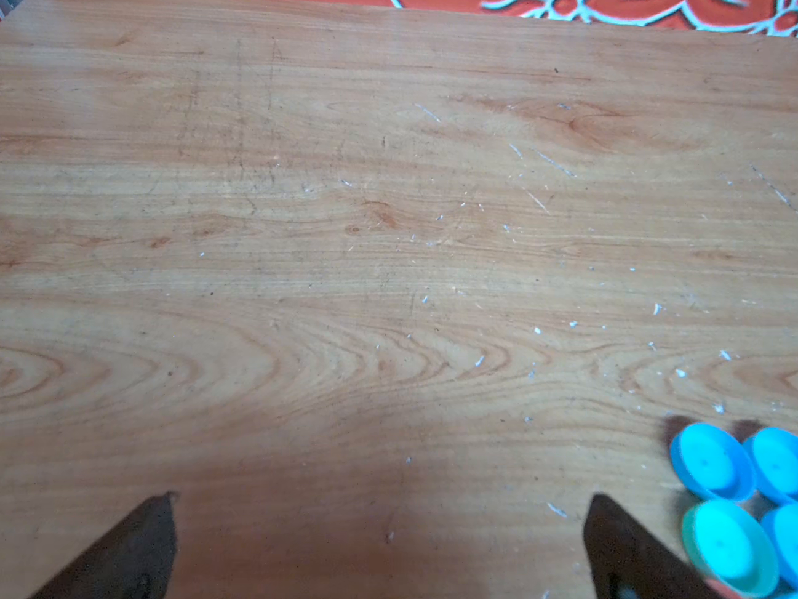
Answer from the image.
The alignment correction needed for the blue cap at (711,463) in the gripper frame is 128 millimeters right and 40 millimeters down.
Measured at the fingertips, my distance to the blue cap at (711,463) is 143 millimeters.
